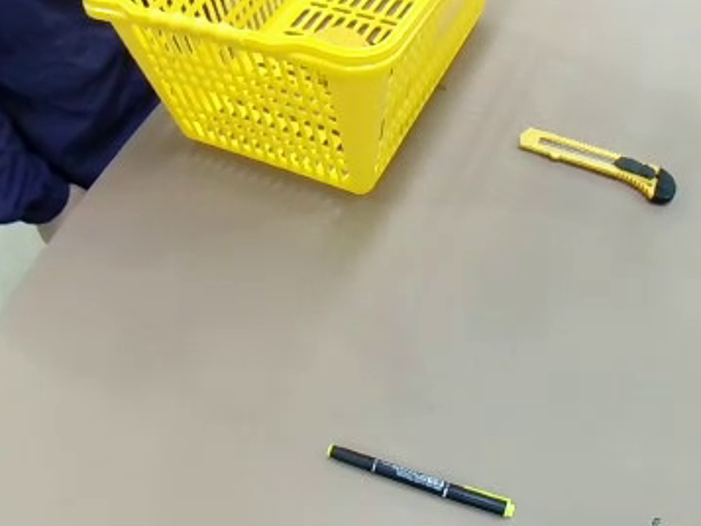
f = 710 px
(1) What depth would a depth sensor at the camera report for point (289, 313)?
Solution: ~54.6 cm
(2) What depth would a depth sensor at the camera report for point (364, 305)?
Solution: ~54.5 cm
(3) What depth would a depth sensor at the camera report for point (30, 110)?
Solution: ~72.9 cm
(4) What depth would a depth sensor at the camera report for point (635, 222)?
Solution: ~57.3 cm
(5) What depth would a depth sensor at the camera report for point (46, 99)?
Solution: ~72.0 cm
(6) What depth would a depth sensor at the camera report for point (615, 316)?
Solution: ~52.7 cm
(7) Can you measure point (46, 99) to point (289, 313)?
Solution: ~40.1 cm
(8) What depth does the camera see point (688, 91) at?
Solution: ~65.8 cm
